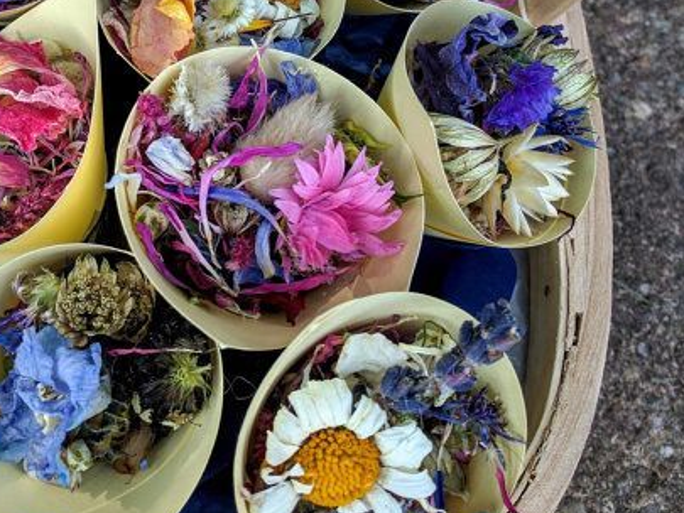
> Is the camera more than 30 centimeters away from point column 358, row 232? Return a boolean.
true
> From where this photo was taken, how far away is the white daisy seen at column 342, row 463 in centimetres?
45.0
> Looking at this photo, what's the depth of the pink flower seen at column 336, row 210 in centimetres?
46.8
